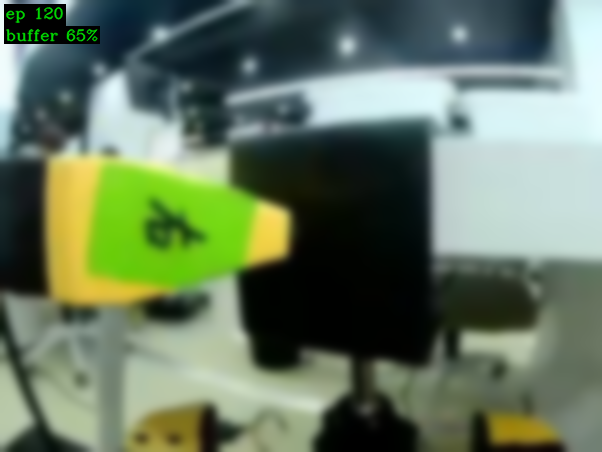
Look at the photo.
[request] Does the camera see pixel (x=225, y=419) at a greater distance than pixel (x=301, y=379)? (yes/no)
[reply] no
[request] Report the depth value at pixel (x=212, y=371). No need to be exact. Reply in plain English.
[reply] Maybe 136 centimetres.
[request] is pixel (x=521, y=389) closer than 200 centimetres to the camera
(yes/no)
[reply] yes
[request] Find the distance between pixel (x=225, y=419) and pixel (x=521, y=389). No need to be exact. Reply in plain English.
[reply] I'd say 104 centimetres.
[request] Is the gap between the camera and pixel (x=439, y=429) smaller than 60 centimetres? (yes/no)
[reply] no
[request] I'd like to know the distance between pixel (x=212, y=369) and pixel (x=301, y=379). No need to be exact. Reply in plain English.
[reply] Estimated: 39 centimetres.
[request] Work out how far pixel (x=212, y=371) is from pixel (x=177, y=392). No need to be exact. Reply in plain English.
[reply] Around 21 centimetres, point to point.
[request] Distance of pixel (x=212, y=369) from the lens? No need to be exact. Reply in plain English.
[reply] Somewhere near 137 centimetres.
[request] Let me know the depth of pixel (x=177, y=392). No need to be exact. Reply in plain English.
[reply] I'd estimate 119 centimetres.
